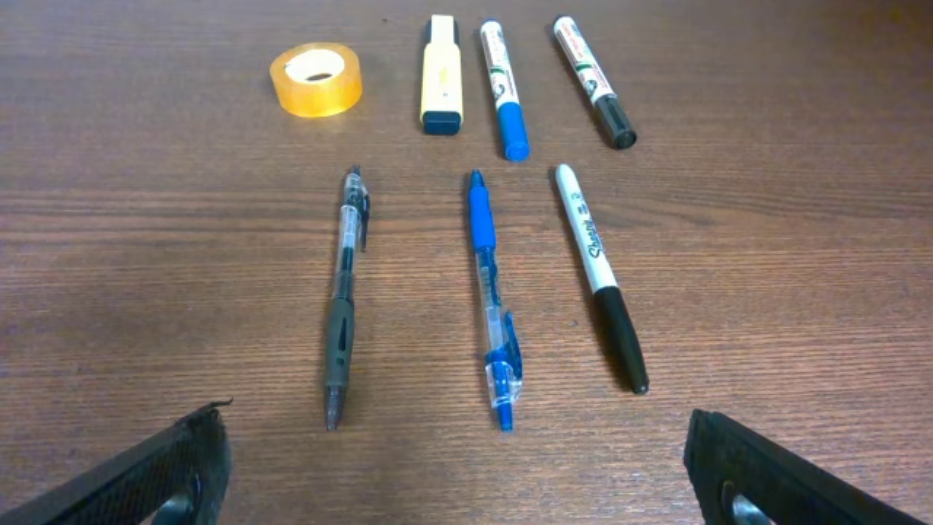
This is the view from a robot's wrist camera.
Prompt: To push the tape roll off the farther of the photo's left and right edges, which side of it do I poke, right or left?
a) left b) right
Response: a)

Prompt: Which side edge, right or left, would the tape roll leave the frame through if it took the longest horizontal path out?
a) left b) right
Response: b)

